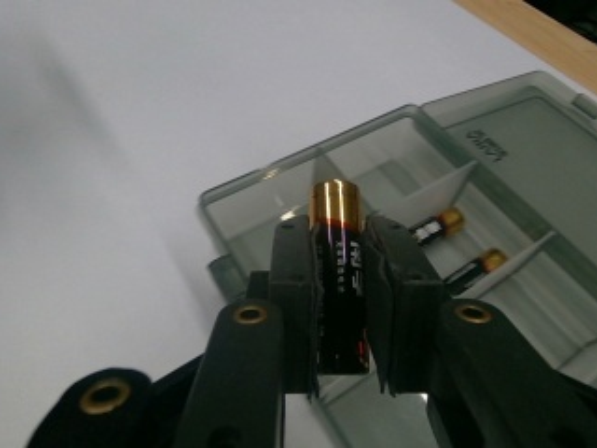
1. From where this photo was taken, how far away is the open box @ <482, 221>, in inches? Return JSON.
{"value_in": 8.6}
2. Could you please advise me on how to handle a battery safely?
Grip it gently around its sides and avoid crushing it or connecting its two ends with metal.
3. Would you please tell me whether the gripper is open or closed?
The gripper is closed around a black and gold battery.
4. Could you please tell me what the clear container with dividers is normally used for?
Sorting and storing small items
5. How much distance separates the camera from the battery @ <336, 271>, in inches? Return JSON.
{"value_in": 3.5}
